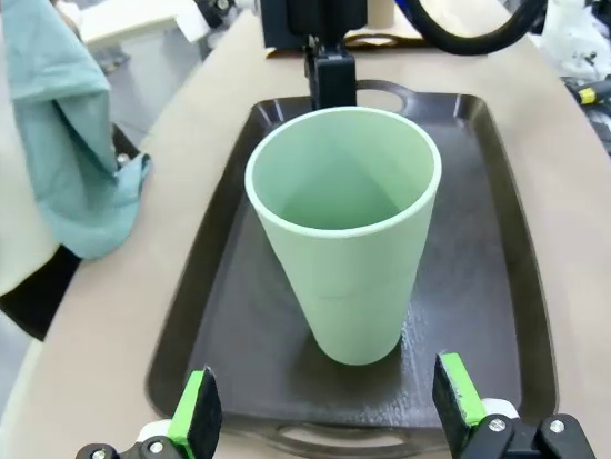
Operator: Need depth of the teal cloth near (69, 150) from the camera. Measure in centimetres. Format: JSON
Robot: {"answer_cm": 34.4}
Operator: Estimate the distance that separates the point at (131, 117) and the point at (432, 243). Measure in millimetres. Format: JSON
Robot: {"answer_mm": 2398}
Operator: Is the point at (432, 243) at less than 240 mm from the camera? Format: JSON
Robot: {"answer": false}
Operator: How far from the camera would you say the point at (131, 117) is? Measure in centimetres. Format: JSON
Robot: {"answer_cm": 229.3}
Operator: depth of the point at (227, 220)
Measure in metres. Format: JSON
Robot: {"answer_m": 0.383}
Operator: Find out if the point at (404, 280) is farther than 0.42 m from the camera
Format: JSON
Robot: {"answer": false}
